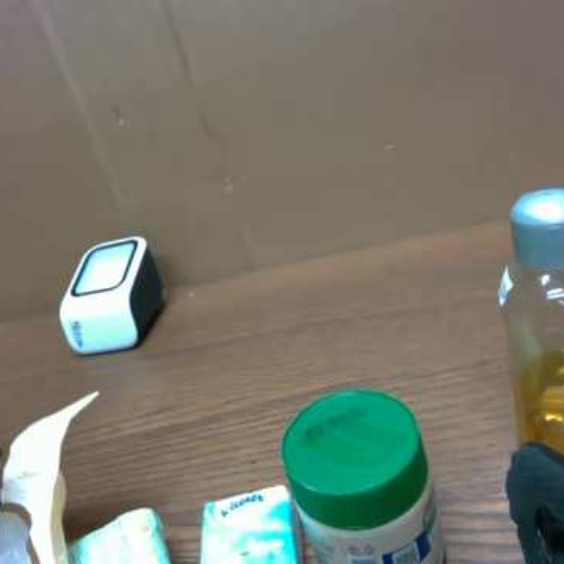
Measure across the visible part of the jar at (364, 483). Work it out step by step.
True size ≈ 6.2 cm
Opposite edges: (293, 498), (427, 470)
Apparent size = √((427 - 293)² + (498 - 470)²) = 137 px
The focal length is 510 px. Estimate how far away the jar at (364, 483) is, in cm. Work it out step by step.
Distance from the camera = focal length · true size / apparent size = 510 · 6.2 / 137 = 23.1 cm
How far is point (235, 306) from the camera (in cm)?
58.2
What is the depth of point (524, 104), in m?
0.525
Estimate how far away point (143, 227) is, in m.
0.658
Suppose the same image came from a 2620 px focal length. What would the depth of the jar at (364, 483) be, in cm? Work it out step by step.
Distance from the camera = focal length · true size / apparent size = 2620 · 6.2 / 137 = 118.6 cm
